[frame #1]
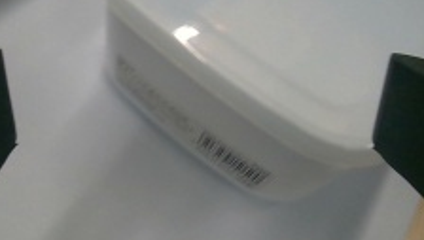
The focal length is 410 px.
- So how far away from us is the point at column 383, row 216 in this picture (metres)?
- Approx. 0.184 meters.
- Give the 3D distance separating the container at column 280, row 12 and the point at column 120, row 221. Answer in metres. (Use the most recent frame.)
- Approx. 0.093 meters.
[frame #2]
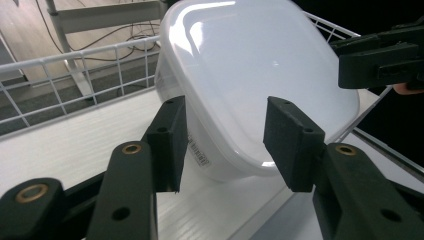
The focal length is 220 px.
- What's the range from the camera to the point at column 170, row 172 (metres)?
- Approx. 0.084 meters.
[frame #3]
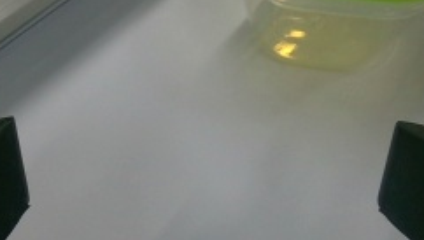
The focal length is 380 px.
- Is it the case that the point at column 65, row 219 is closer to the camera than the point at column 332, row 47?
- Yes.
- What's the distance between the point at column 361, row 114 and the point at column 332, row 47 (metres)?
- Approx. 0.044 meters.
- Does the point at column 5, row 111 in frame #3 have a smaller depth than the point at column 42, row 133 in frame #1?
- No.
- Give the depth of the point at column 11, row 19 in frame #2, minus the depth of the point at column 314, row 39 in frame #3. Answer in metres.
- 1.586 meters.
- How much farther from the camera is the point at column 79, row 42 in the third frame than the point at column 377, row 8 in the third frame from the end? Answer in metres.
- 0.067 meters.
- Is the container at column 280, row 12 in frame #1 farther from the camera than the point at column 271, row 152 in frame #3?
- No.
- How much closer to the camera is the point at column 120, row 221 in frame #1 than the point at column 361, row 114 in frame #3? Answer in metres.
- 0.031 meters.
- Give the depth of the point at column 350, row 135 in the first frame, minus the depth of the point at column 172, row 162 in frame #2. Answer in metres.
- 0.034 meters.
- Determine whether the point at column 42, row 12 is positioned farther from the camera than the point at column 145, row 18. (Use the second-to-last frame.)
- Yes.
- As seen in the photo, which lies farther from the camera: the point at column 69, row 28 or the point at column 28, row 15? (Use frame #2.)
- The point at column 28, row 15.
